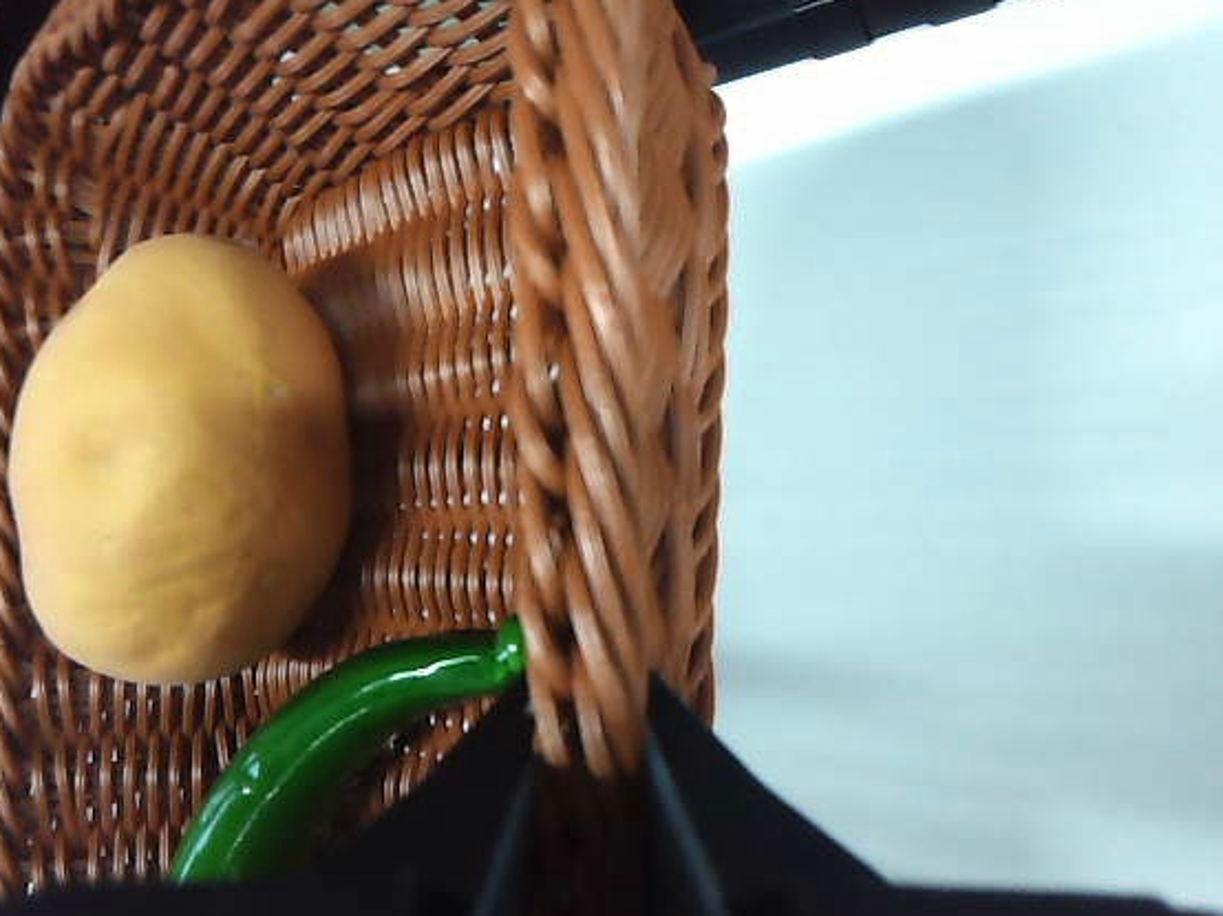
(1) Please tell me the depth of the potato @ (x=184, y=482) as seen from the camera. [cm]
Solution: 18.2 cm
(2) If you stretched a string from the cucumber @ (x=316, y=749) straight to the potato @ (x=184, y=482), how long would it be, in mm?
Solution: 54 mm
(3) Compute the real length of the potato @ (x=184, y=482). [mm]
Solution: 89 mm
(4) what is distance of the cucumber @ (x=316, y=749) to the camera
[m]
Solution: 0.172 m
